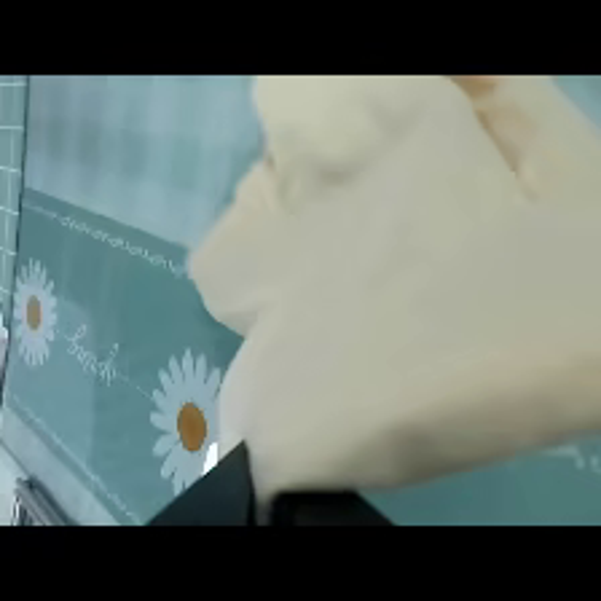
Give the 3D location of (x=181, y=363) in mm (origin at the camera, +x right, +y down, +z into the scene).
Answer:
(-67, 25, 519)

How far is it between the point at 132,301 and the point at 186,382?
0.106 metres

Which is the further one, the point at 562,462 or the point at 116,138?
the point at 116,138

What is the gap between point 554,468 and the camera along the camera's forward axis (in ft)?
0.949

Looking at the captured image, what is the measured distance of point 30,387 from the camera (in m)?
0.760

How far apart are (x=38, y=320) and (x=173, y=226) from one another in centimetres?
30.5

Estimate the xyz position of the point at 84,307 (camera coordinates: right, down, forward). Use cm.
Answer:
(-18.4, -2.8, 64.2)

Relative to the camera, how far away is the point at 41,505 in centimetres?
73.1

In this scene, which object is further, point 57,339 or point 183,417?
point 57,339

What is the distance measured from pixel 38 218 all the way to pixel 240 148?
37.4 centimetres

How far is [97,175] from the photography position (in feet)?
1.975

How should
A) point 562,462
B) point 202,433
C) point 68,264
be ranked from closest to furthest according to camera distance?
1. point 562,462
2. point 202,433
3. point 68,264

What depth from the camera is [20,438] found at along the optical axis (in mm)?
795

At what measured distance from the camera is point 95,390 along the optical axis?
0.636 metres

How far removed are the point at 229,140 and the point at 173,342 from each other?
0.177m

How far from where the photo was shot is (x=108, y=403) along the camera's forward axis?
61.7cm

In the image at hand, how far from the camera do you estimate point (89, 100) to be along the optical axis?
604 mm

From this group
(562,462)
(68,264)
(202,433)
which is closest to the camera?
(562,462)

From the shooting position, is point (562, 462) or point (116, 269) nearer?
point (562, 462)

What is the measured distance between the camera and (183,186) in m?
0.489

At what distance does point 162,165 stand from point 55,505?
0.434 m

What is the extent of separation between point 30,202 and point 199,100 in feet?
1.151

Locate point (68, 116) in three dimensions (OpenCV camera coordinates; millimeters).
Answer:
(-201, -227, 643)
